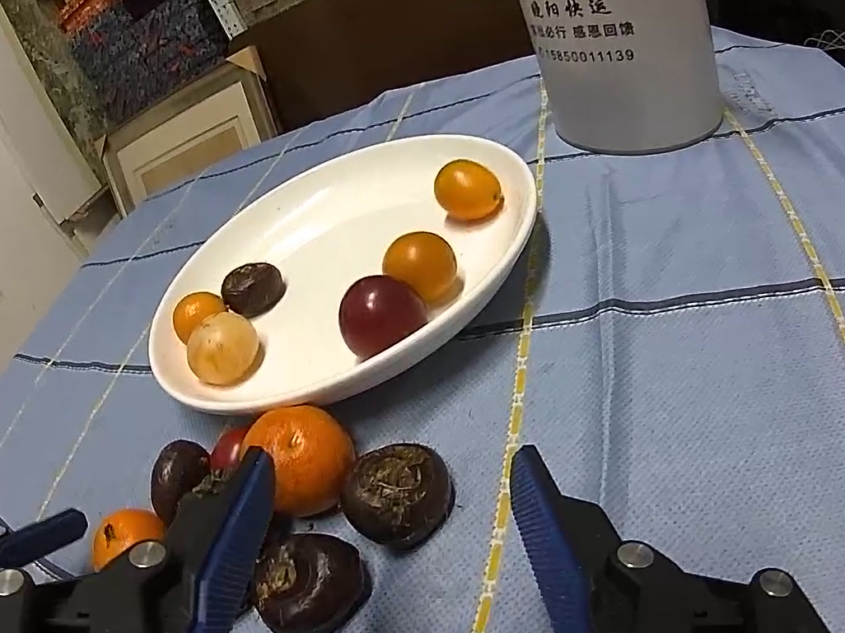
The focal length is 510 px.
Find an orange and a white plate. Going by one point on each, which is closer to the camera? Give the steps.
Orange: pixel (310, 449), depth ≈ 19.0 cm
White plate: pixel (329, 225), depth ≈ 38.1 cm
Comparison: 19.0 < 38.1
Closer to the camera: orange
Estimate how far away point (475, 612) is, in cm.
15.2
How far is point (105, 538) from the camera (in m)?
0.188
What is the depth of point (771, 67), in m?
0.312
